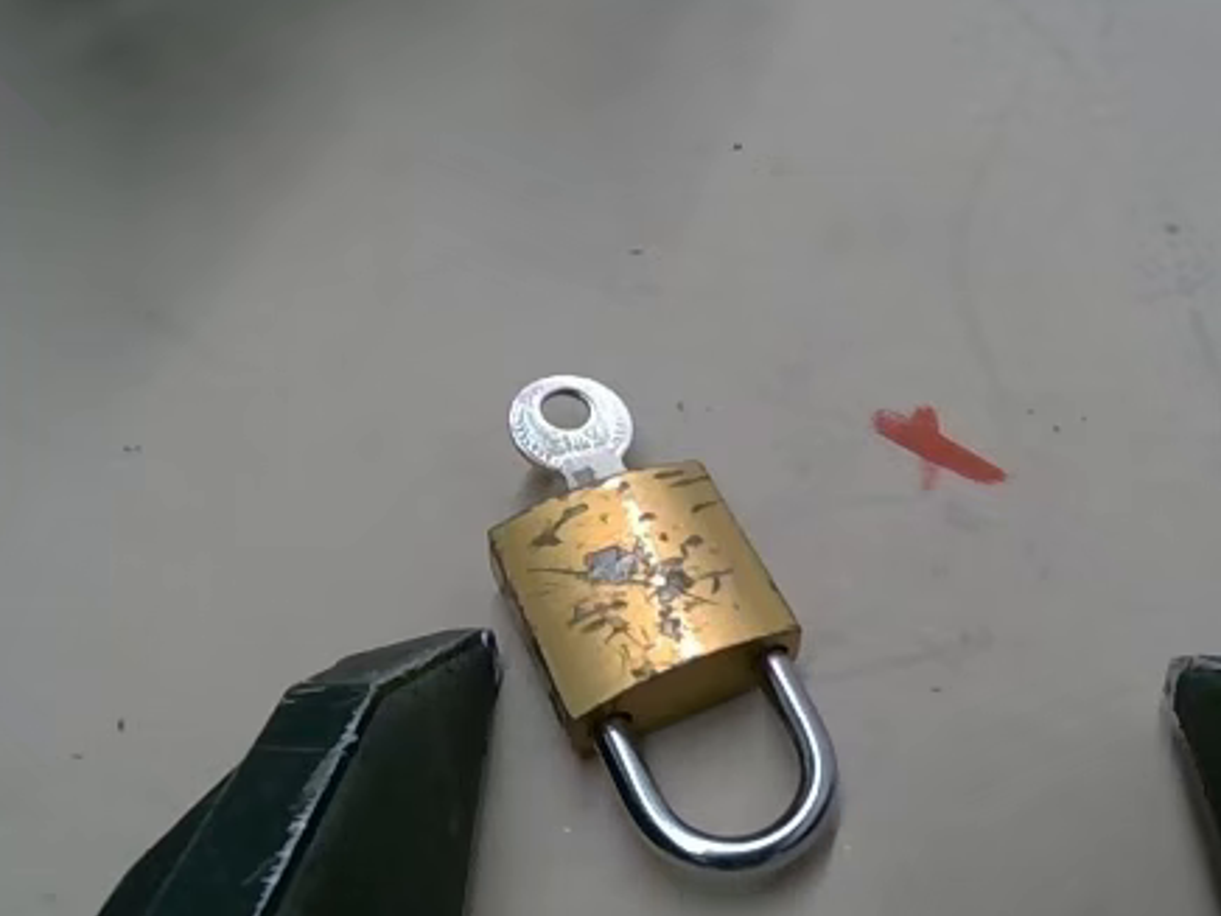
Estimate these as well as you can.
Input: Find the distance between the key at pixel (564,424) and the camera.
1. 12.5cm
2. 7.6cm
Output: 1
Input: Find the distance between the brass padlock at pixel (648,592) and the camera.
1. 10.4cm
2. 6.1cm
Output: 1
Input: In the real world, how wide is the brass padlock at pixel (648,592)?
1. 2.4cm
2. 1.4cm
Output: 1
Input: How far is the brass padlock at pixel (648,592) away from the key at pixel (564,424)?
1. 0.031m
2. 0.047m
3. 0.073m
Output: 1
